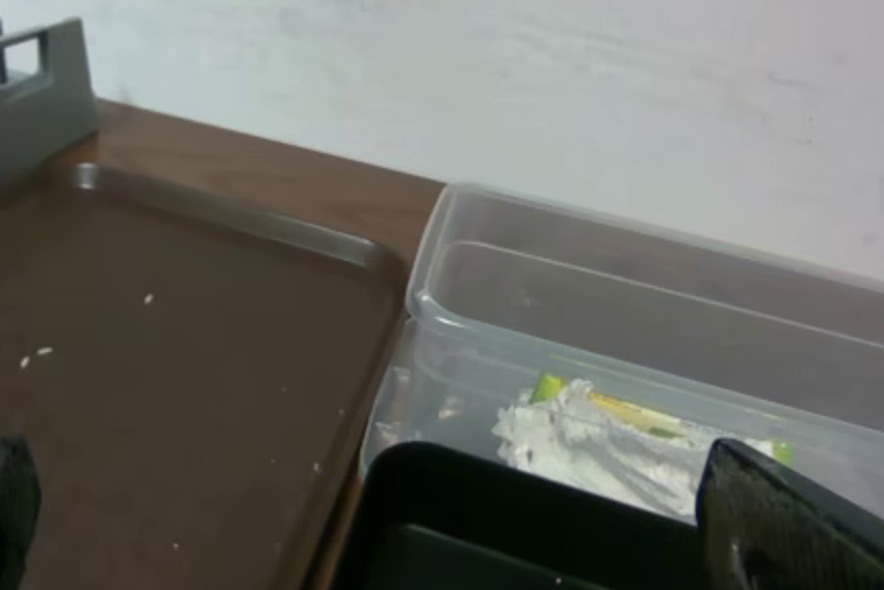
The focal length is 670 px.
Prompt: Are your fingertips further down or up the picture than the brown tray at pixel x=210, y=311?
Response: The fingertips are further down in the picture.

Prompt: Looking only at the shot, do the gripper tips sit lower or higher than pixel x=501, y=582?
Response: The gripper tips are higher in the shot.

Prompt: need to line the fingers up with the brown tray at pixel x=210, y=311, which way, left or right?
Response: Pretty sure it's left.

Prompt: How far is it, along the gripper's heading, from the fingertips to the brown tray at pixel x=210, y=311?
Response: Still 271 mm.

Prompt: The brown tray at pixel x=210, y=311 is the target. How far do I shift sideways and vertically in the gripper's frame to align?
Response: Move 89 mm left and 125 mm down.

